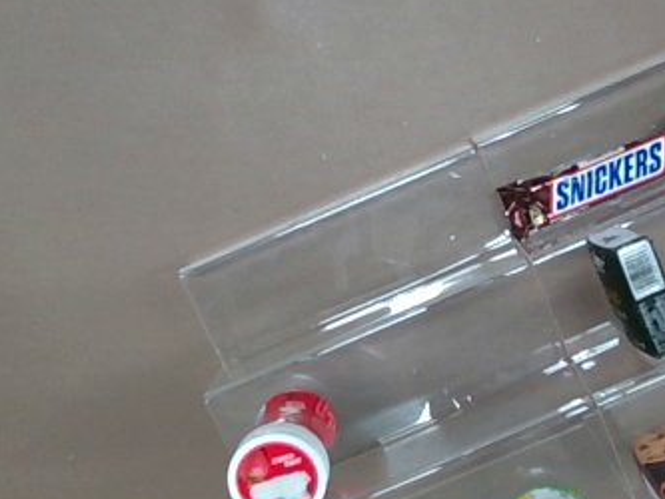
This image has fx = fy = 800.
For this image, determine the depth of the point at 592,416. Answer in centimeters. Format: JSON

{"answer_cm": 40.7}

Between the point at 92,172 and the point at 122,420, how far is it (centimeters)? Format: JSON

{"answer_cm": 18.1}

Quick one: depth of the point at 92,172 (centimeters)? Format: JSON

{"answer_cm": 59.0}

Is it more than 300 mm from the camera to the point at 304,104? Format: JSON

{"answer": true}

